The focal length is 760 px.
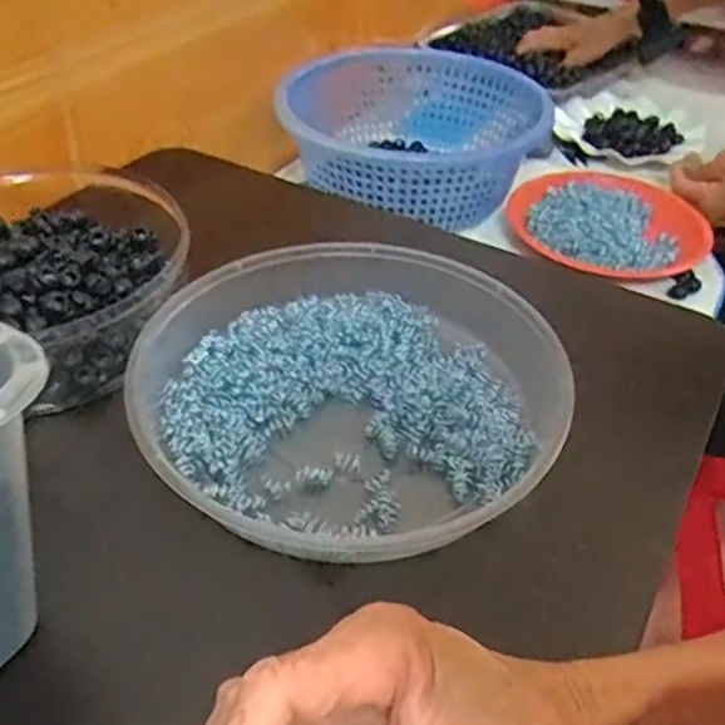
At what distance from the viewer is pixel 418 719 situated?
0.764 feet

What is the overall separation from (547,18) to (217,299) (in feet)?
3.454

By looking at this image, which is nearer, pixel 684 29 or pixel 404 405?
pixel 404 405

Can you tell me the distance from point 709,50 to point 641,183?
1.874 ft

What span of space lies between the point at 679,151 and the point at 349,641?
0.859 meters

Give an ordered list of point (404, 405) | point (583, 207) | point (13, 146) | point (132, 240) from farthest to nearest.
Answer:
1. point (583, 207)
2. point (13, 146)
3. point (132, 240)
4. point (404, 405)

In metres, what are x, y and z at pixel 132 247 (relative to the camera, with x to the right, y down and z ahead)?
(-0.159, -0.080, 0.529)

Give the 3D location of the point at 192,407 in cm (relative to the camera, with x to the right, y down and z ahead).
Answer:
(-9.4, 2.5, 42.4)

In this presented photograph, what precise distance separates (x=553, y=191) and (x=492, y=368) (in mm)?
405

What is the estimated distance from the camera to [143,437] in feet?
1.204

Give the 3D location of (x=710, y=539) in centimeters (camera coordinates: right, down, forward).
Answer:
(48.2, 24.6, 105.9)

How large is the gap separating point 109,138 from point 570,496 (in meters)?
0.476

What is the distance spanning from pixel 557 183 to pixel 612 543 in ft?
1.366

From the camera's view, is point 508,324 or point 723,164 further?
point 723,164

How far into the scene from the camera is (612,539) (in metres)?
0.556

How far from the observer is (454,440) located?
0.407 metres

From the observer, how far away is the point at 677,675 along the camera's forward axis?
26.9 centimetres

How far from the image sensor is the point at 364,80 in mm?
916

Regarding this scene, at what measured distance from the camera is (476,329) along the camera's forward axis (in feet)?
1.576

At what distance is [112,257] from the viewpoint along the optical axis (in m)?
0.515

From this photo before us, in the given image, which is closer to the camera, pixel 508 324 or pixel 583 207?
pixel 508 324

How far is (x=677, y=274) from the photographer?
0.721m

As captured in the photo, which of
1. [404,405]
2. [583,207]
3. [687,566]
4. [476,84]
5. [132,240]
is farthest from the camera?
[687,566]
